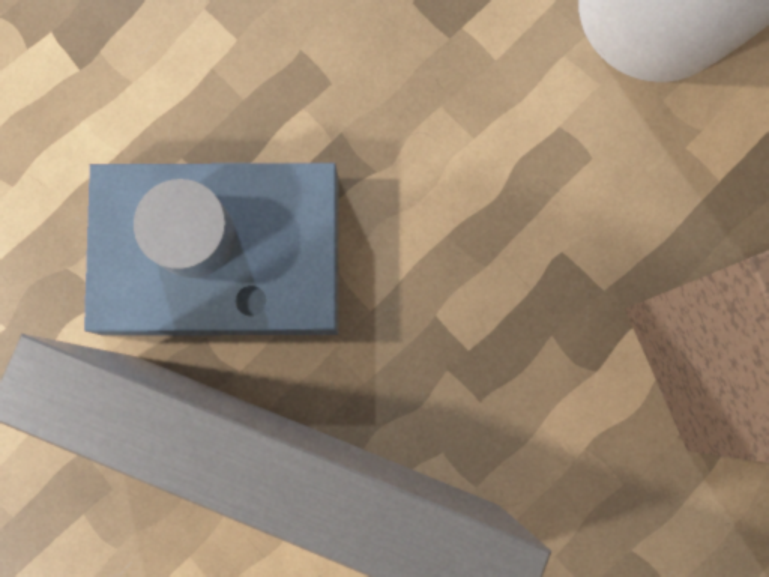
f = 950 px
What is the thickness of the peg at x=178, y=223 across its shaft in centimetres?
3.4

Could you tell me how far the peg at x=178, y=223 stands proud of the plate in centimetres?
2.6

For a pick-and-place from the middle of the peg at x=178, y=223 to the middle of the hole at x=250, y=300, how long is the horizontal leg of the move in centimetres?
3.5

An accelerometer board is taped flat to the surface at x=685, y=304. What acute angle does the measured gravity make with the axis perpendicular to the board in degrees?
90

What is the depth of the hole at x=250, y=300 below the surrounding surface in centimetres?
0.5

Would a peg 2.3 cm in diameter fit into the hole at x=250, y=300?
No.

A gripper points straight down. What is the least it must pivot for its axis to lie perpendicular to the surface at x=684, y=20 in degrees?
87

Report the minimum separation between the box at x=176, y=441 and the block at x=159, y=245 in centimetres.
0.9

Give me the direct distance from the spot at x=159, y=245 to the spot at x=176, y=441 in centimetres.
10.6

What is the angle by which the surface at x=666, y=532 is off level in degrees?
0

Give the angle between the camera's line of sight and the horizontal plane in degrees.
83

